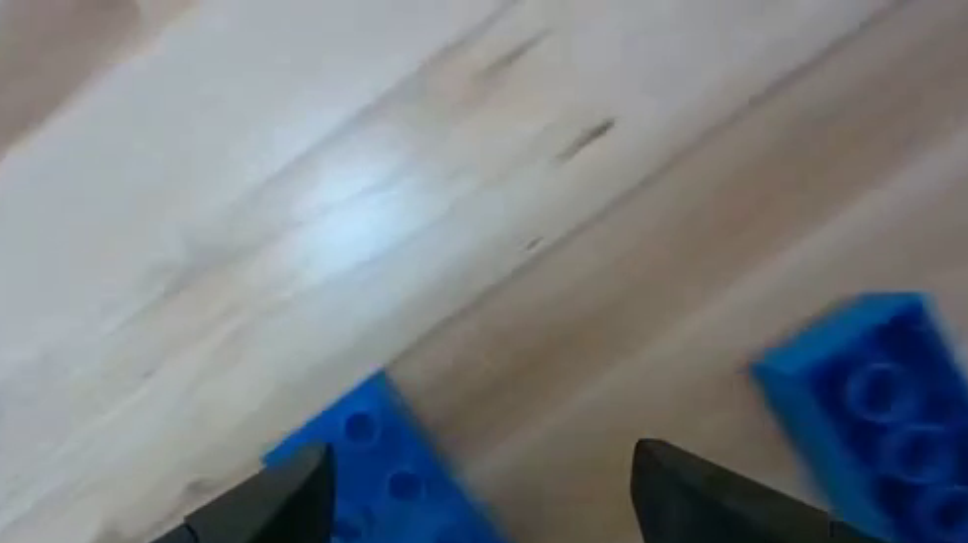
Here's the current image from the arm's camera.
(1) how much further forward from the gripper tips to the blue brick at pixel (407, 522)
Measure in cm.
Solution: 2.8 centimetres
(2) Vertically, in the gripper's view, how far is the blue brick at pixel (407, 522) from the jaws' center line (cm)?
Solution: 2.9 centimetres down
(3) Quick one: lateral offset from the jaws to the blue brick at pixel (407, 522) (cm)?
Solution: 1.4 centimetres left
